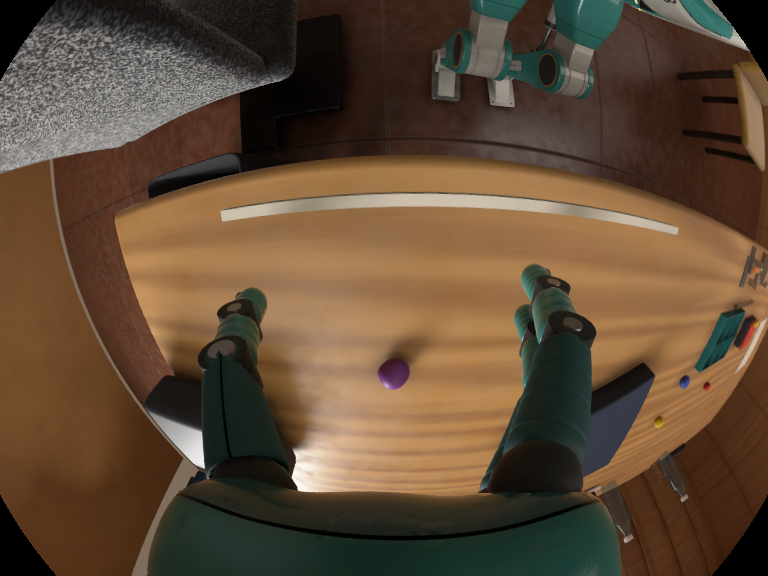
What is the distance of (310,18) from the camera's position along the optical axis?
20.69 inches

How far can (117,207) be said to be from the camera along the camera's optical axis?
0.886 metres

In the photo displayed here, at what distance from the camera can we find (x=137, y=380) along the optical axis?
1553 millimetres

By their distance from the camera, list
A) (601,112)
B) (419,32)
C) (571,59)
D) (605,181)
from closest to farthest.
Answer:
(605,181)
(571,59)
(419,32)
(601,112)

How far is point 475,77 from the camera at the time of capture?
674 millimetres

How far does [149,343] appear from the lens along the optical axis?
130.4cm

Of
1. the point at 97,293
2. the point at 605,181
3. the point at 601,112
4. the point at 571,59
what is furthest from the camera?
the point at 97,293

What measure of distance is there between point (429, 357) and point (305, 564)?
0.722ft

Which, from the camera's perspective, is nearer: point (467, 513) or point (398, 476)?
point (467, 513)

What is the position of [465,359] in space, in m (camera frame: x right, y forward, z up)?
(0.075, 0.229, -0.066)

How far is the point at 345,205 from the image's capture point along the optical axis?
0.120 m

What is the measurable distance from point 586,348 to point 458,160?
14.5 cm

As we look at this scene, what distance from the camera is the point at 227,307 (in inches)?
4.21

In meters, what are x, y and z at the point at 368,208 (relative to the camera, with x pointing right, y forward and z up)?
(-0.011, 0.174, 0.054)

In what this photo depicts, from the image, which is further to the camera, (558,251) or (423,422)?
(423,422)

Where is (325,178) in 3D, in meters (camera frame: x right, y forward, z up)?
(-0.040, 0.165, 0.075)

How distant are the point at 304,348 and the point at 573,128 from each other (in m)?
1.170

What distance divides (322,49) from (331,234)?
85.6 cm

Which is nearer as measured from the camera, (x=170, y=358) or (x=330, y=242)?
(x=330, y=242)

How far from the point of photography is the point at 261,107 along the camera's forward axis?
67.6 cm

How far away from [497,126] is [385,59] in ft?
1.506

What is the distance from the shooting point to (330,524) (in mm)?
23

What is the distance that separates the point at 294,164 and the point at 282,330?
0.141 meters
